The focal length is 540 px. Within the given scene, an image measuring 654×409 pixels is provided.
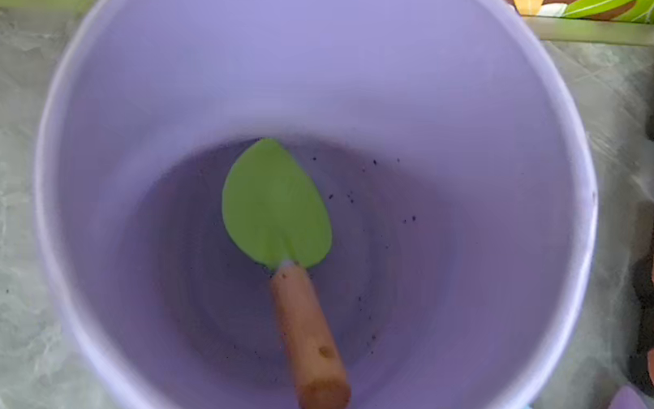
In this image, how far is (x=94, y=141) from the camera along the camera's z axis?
202mm

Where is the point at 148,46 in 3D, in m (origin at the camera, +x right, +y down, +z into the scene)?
(-0.075, -0.062, 0.220)

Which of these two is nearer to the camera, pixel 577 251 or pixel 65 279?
pixel 65 279

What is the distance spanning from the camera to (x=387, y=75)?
28.4 cm

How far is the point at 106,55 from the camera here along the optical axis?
19.9cm

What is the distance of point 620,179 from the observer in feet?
1.417

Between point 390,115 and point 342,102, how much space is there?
2.8 centimetres

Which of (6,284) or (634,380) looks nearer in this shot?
(6,284)

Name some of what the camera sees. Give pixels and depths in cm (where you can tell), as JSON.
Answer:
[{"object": "trowel", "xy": [279, 209]}, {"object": "bucket", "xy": [286, 19], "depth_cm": 25.9}]

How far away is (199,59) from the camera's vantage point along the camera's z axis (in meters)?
0.250

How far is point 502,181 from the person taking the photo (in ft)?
0.823

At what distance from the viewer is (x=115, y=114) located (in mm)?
214

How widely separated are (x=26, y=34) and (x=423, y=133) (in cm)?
29.4

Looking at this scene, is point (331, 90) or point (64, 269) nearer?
point (64, 269)

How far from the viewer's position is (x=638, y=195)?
1.414 feet

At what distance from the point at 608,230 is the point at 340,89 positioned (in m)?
0.246

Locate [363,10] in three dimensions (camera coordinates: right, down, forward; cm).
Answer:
(1.7, -8.8, 25.9)

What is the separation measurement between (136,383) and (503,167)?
0.173m
